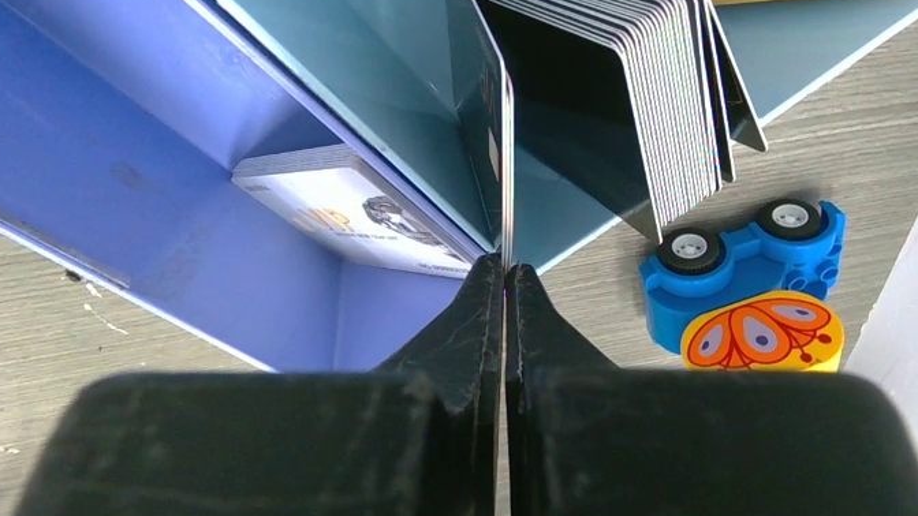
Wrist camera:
How far is the blue tray @ (141, 77) laterally from where the fingertips are, in centimeters?
left: 11.5
Give the depth of the toy car @ (746, 255) relative to the camera. Measure in centimeters. Digits only.
26.4
How far in front of the tool tip does the blue tray @ (141, 77) sit along the tool axis, ignoring sideways offset, in centimeters? Digits only.
6.4
Side of the toy car @ (746, 255) with respect to the end effector: left or right?
right
